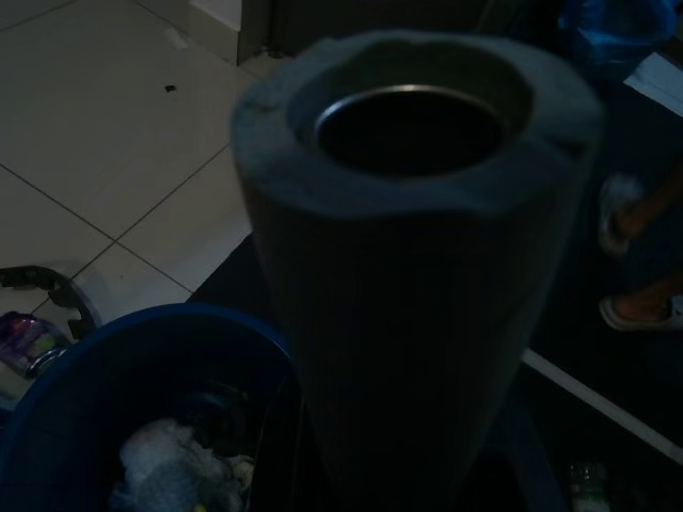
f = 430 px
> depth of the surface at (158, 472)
55.3 centimetres
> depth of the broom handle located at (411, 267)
3.6 centimetres
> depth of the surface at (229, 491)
61.1 centimetres
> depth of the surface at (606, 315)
98.1 centimetres
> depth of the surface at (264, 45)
112.8 centimetres
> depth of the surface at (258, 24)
105.1 centimetres
